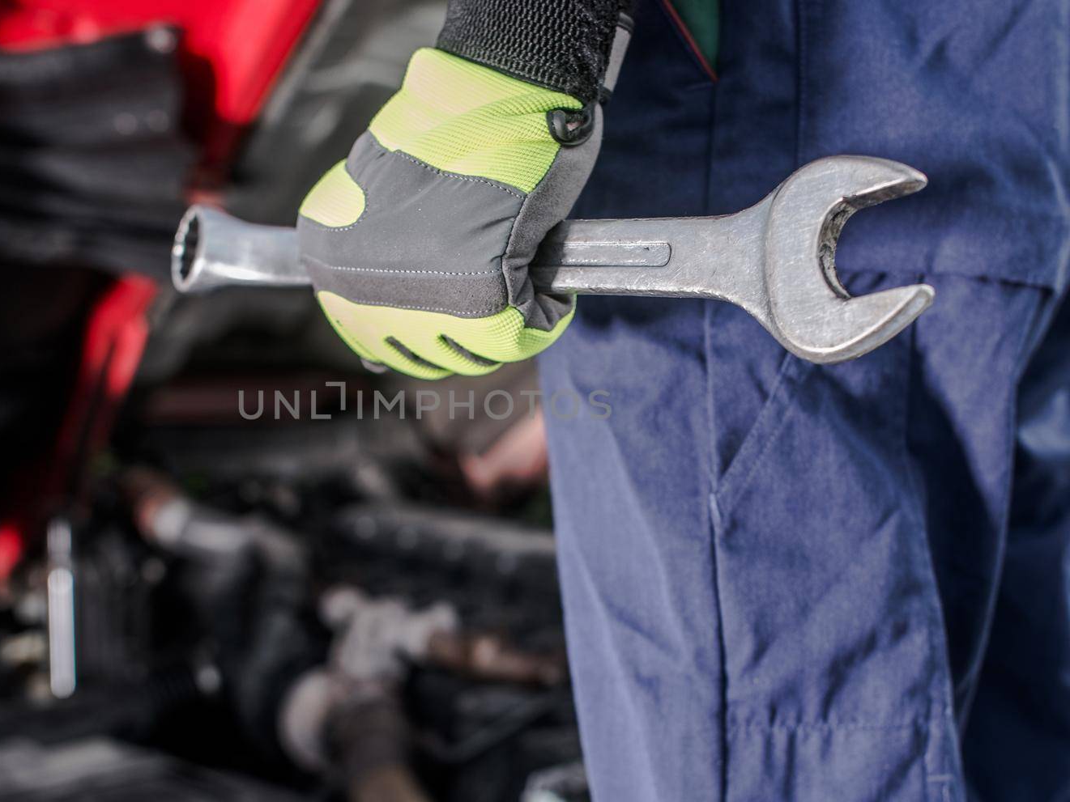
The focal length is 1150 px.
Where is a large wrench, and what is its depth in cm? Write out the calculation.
Location: (659, 259)
Edge pixels: (177, 254), (934, 290)
Apparent size = sqrt((934 - 177)^2 + (290 - 254)^2) = 758 px
True size: about 30.7 cm
Distance = focal length * true size / apparent size = 1150 * 30.7 / 758 = 46.6 cm
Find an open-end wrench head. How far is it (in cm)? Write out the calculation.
Location: (814, 259)
Edge pixels: (827, 363), (837, 155)
Apparent size = sqrt((837 - 827)^2 + (363 - 155)^2) = 208 px
True size: about 8.1 cm
Distance = focal length * true size / apparent size = 1150 * 8.1 / 208 = 44.8 cm
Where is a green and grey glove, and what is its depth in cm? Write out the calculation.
Location: (448, 219)
Edge pixels: (381, 362), (516, 79)
Apparent size = sqrt((516 - 381)^2 + (362 - 79)^2) = 314 px
True size: about 14.3 cm
Distance = focal length * true size / apparent size = 1150 * 14.3 / 314 = 52.4 cm
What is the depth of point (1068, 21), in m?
0.583
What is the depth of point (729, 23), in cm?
56.5
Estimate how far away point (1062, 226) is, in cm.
56.8
